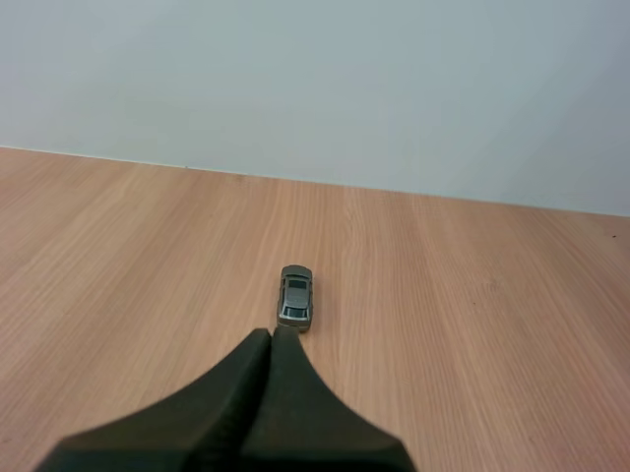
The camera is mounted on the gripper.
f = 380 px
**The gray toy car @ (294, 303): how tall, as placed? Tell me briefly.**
Its top is 0.9 inches up.

